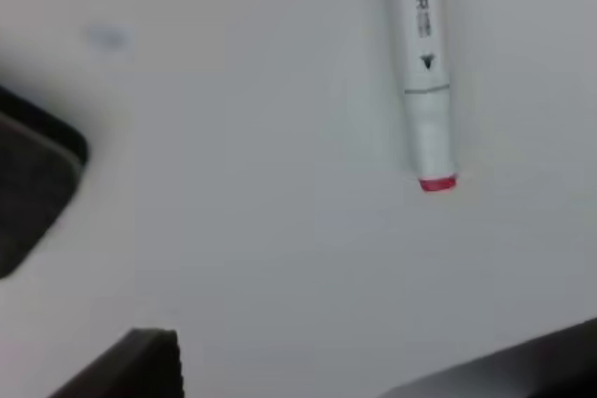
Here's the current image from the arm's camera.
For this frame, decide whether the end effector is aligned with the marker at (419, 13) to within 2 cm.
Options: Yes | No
Yes
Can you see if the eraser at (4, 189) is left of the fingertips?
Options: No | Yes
Yes
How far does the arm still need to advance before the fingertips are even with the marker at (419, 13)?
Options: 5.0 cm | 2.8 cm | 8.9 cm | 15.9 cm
15.9 cm
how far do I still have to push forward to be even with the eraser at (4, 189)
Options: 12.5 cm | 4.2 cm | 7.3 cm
12.5 cm
